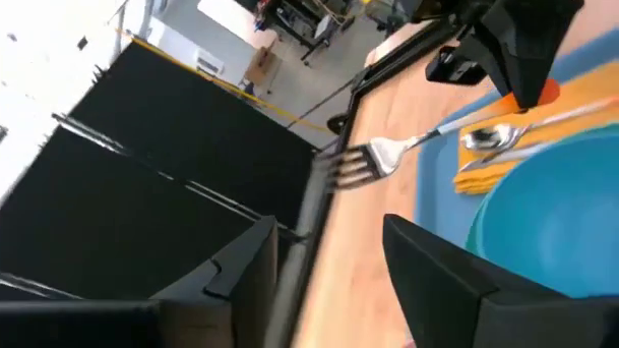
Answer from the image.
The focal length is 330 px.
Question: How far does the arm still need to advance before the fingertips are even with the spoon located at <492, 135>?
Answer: 30.9 cm.

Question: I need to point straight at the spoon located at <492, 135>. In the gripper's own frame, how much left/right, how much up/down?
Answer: 23.7 cm to the right, 4.7 cm down.

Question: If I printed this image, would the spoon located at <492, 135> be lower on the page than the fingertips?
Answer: No.

